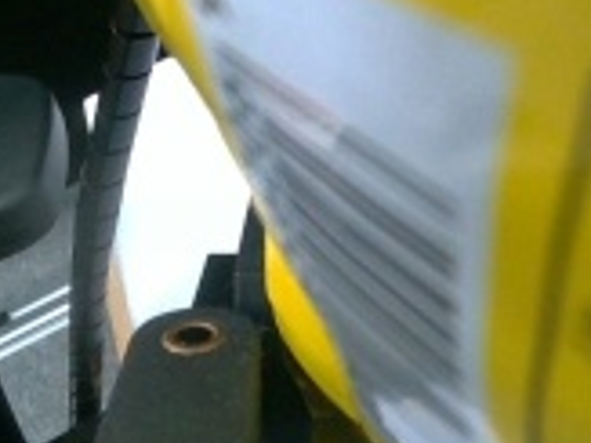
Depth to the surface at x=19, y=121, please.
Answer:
That's 26 cm.
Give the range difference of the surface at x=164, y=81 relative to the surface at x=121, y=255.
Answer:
That's about 6 cm.
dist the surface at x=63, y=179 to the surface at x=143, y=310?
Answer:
Estimated: 5 cm.
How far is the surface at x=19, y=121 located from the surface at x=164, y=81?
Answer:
Close to 11 cm.
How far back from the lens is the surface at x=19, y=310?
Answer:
The depth is 135 cm.
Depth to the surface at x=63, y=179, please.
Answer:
26 cm.
